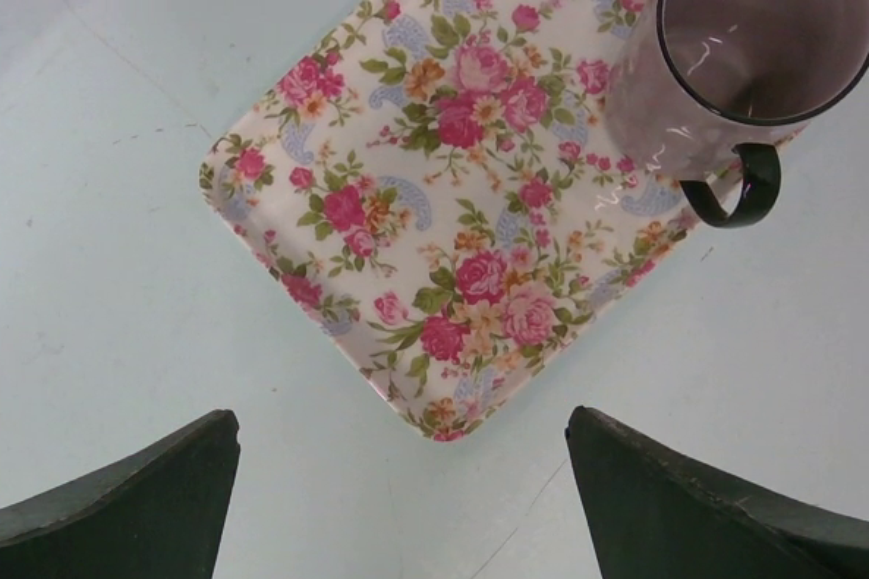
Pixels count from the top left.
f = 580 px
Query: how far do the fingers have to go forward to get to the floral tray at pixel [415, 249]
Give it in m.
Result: 0.169 m
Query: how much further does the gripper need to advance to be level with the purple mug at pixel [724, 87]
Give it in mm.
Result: 223 mm
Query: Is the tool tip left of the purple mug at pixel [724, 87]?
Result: yes
